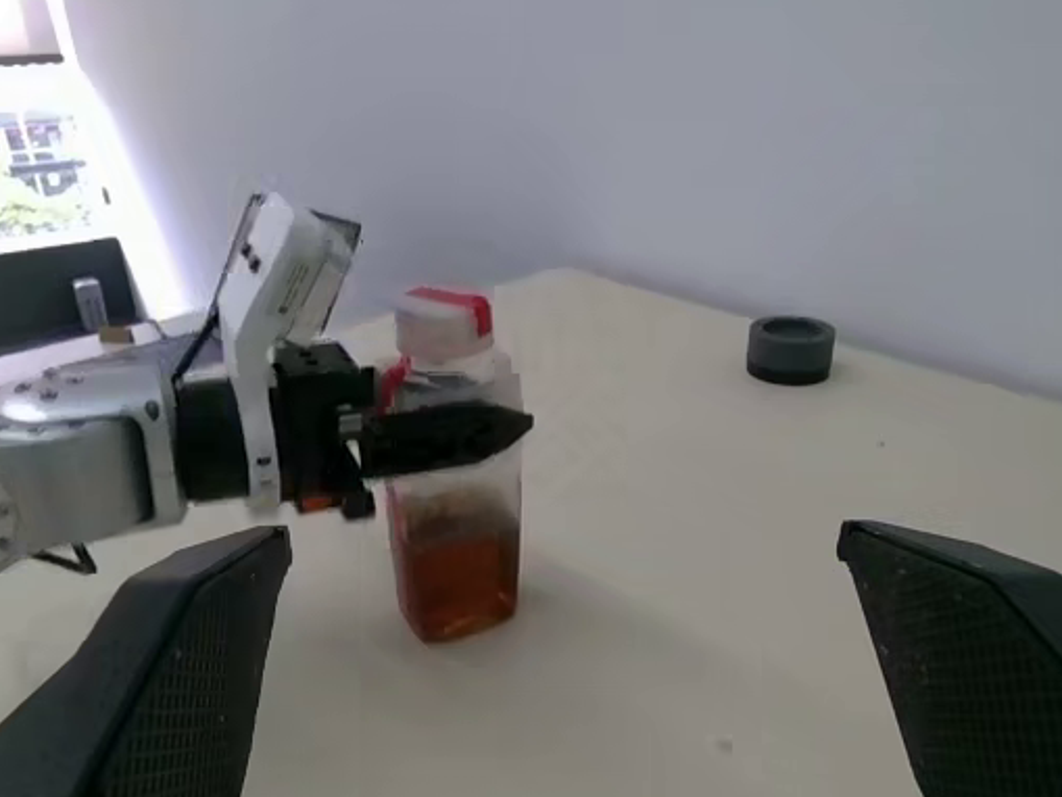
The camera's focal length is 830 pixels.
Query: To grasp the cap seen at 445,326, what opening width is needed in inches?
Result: 1.4 in
